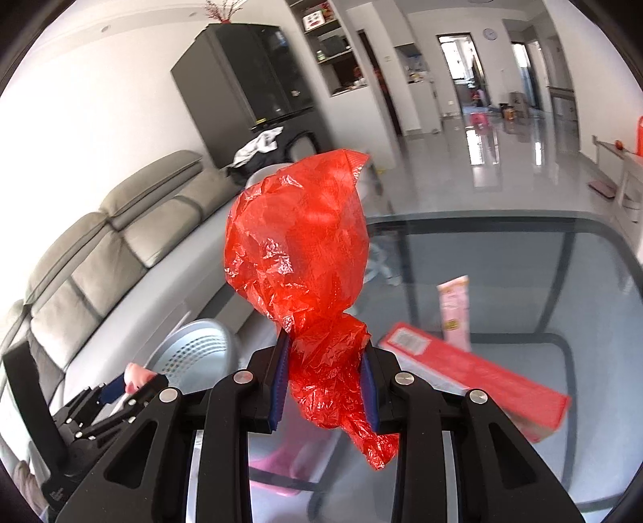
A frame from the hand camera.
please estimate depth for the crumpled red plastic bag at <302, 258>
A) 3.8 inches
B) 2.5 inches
A
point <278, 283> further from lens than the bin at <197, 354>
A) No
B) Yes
A
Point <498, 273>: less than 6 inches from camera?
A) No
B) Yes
A
